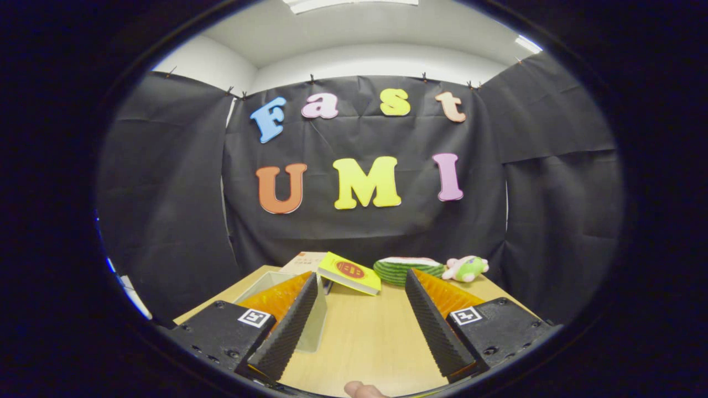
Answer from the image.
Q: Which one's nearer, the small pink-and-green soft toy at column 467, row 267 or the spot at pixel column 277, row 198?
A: small pink-and-green soft toy at column 467, row 267
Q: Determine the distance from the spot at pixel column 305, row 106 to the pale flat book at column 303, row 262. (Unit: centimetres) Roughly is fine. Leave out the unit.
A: 103
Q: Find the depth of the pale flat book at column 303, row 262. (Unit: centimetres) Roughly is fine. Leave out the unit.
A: 74
